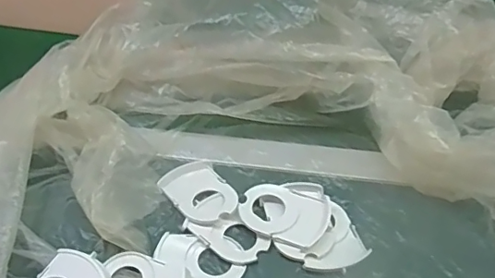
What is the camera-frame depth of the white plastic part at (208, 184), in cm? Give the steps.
Edge pixels: (173, 169), (218, 219)
Physical span across the line of sight ≈ 6.4 cm
Span in the image = sqrt((218 - 173)^2 + (219 - 169)^2) = 67 px
Focal length ≈ 520 px
Depth = focal length * physical span / span in the image = 520 * 6.4 / 67 = 49.7 cm
